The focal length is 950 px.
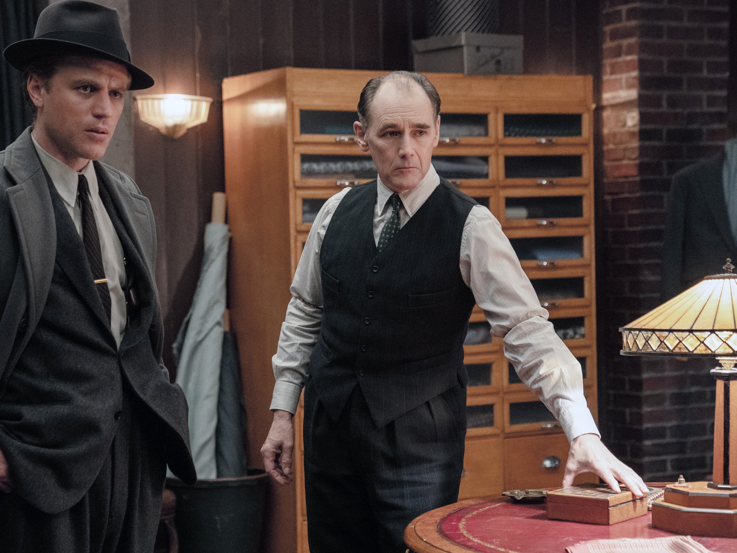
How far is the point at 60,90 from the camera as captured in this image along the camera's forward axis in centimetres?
181

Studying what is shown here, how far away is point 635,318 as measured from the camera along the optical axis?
4.83 meters

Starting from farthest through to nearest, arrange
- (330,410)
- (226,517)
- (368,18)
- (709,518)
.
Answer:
(368,18) → (226,517) → (330,410) → (709,518)

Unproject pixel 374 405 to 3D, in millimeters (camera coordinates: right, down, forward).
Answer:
(12, 279, 2054)

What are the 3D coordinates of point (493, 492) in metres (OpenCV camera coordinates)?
(0.53, 0.93, 4.09)

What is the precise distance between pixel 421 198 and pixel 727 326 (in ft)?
2.43

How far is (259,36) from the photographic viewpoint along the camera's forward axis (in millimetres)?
4409

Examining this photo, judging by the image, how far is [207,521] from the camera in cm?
385

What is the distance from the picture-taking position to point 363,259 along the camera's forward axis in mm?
2160

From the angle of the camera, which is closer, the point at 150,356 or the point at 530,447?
the point at 150,356

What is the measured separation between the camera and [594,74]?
5.06m

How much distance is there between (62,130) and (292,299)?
77 centimetres

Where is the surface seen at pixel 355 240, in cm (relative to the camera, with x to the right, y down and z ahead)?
(-3, -8, 220)

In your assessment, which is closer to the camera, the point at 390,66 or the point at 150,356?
the point at 150,356

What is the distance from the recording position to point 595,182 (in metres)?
5.02

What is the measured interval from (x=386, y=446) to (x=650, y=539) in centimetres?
61

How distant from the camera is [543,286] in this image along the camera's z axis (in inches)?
169

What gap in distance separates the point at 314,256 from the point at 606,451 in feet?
2.80

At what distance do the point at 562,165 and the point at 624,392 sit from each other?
1264 mm

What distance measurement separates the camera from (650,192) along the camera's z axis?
473cm

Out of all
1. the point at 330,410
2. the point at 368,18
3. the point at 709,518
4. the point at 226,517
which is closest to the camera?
the point at 709,518

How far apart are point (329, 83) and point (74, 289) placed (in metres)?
2.28
